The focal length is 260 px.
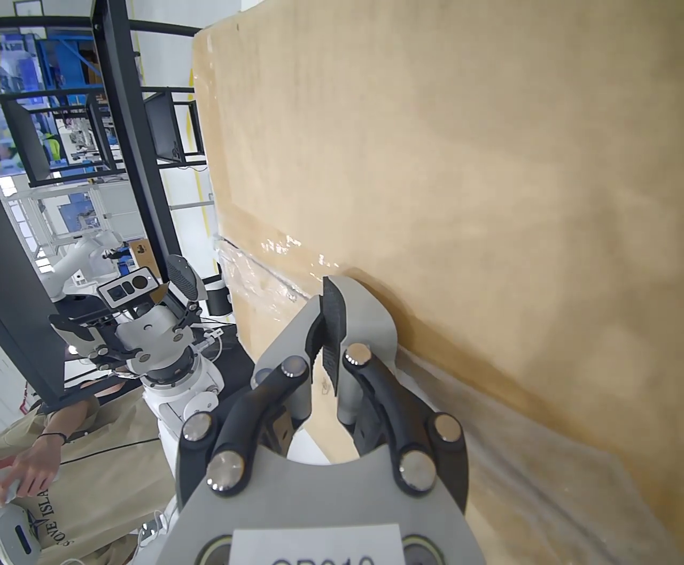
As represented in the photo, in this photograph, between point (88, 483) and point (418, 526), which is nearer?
point (418, 526)

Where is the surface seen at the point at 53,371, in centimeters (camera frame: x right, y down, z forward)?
(-65.1, 19.8, 56.2)

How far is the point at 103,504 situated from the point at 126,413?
242 mm

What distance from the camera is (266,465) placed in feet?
0.209

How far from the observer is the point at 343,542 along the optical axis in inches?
2.03

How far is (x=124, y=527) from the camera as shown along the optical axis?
0.666 m

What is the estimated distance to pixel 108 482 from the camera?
68.0 cm

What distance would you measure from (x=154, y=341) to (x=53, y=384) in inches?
20.95

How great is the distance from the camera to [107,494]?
0.667m

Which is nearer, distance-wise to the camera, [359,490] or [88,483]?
[359,490]

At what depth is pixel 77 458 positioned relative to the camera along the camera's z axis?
2.278ft

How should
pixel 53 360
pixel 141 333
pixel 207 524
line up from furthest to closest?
pixel 53 360 → pixel 141 333 → pixel 207 524

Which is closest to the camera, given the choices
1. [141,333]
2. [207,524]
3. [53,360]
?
[207,524]

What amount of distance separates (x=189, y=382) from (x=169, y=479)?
0.612m

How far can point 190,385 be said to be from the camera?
1.157 ft

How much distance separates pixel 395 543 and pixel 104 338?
1.018ft

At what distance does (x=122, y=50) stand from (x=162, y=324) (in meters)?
0.464

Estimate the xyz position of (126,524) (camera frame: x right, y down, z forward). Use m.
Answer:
(-0.573, 0.662, 0.665)

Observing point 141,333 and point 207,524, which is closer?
point 207,524

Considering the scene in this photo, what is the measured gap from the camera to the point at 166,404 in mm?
351

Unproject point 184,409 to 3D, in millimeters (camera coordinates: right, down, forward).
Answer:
(-214, 180, 369)

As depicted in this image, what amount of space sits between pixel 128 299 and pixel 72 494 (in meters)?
0.785

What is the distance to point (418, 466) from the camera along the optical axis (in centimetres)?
6.3
